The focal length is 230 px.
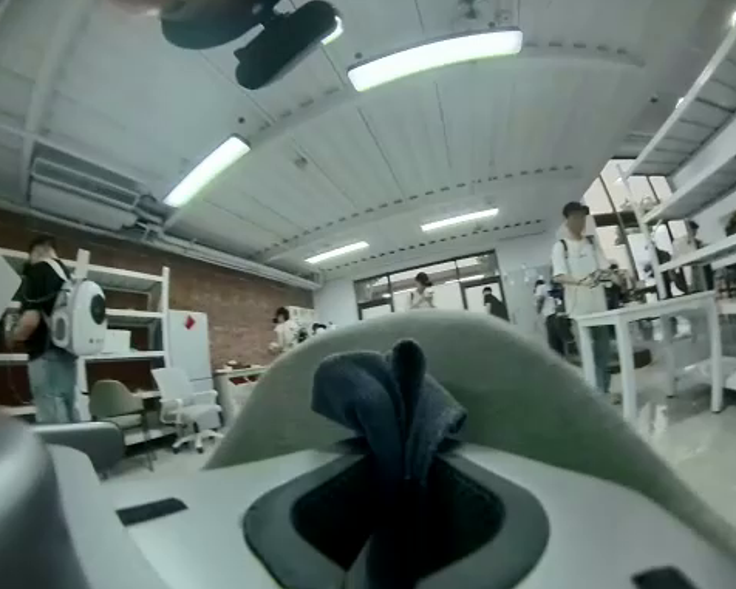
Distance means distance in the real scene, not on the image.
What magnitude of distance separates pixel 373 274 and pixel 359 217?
5.602 feet

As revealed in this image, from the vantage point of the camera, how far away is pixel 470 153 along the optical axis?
2535 mm

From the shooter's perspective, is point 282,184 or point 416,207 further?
point 416,207

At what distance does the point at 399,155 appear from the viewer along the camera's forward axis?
258.7 cm

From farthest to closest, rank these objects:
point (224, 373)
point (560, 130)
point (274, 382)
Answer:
point (224, 373)
point (560, 130)
point (274, 382)

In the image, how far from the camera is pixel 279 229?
12.656ft

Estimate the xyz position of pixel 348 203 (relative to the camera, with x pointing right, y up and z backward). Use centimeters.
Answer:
(-30.3, 136.5, -344.9)

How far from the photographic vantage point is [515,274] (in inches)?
162.44

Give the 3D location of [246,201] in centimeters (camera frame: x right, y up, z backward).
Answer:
(-167.2, 128.7, -303.1)

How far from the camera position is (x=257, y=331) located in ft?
14.048

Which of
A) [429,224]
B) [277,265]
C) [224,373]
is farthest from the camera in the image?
[277,265]

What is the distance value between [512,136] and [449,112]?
35.51 inches

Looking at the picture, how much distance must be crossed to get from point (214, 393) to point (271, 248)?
287.8 cm

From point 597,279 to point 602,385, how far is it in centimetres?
88.5

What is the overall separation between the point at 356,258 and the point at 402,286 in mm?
1229

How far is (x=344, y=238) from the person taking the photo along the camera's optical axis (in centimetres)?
442.8

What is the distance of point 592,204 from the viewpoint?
3893mm

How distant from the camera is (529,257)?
408.2cm

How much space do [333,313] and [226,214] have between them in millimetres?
3069

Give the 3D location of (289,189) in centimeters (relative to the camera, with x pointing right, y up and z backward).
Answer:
(-103.8, 138.6, -297.0)

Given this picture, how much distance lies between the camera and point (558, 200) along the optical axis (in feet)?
10.844

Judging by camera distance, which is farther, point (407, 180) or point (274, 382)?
point (407, 180)

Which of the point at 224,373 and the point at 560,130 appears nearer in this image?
the point at 560,130
